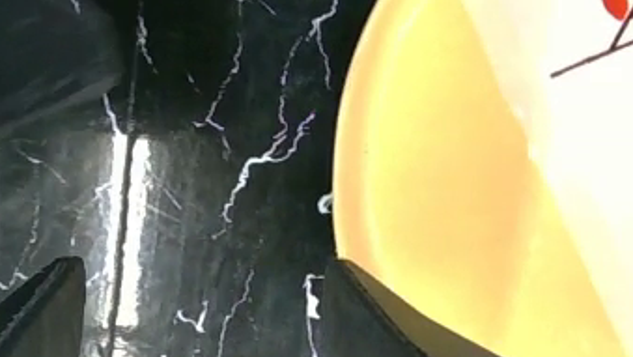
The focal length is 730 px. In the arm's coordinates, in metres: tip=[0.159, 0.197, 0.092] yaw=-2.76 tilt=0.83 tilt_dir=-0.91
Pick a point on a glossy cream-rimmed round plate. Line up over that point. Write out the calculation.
Glossy cream-rimmed round plate: pixel (570, 128)
Where the gripper would land: (282, 224)
Offset right in the image ~ 0.081 m
Offset up in the image ~ 0.029 m
Image right, in the arm's axes = (cos(yaw), sin(yaw)) = (cos(-2.76), sin(-2.76)) = (-0.928, -0.372)
Image up, in the arm's axes = (-sin(yaw), cos(yaw)) = (0.372, -0.928)
Move = offset right * image right + offset up * image up = 0.081 * (-0.928, -0.372) + 0.029 * (0.372, -0.928) = (-0.064, -0.057) m
New position = tip + move = (0.159, 0.197) + (-0.064, -0.057) = (0.095, 0.140) m
Length of the move = sqrt((-0.064)**2 + (-0.057)**2) = 0.086 m
Lined up to begin with (within 0.02 m)? 0.086 >= 0.02, so no
